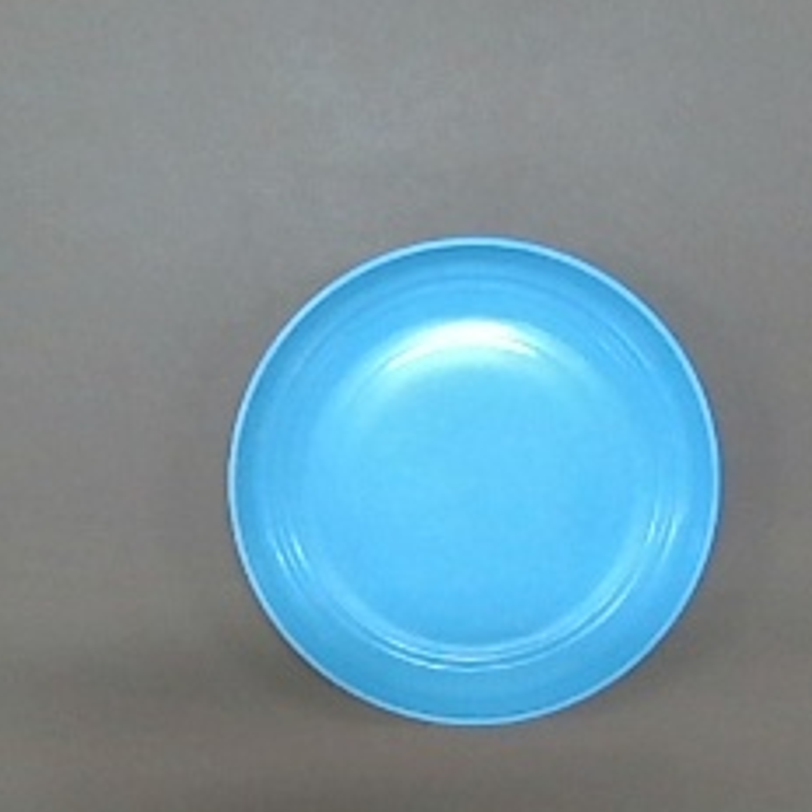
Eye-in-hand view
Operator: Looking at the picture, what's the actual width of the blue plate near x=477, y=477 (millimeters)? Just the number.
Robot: 196
